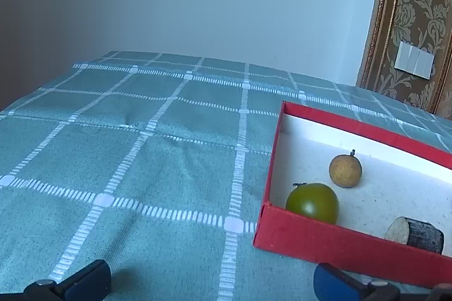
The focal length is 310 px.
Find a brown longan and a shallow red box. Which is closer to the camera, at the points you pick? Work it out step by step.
Brown longan: pixel (345, 170), depth ≈ 23.7 cm
Shallow red box: pixel (379, 254), depth ≈ 15.8 cm
Compare the depths: 15.8 < 23.7
Answer: shallow red box
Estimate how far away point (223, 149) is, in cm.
28.2
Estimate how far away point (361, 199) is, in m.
0.24
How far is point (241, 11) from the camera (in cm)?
70.8
